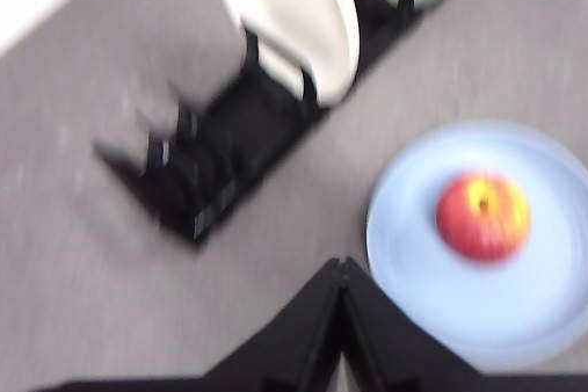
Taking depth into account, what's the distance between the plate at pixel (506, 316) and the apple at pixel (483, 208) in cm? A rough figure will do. 9 cm
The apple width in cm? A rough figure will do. 8 cm
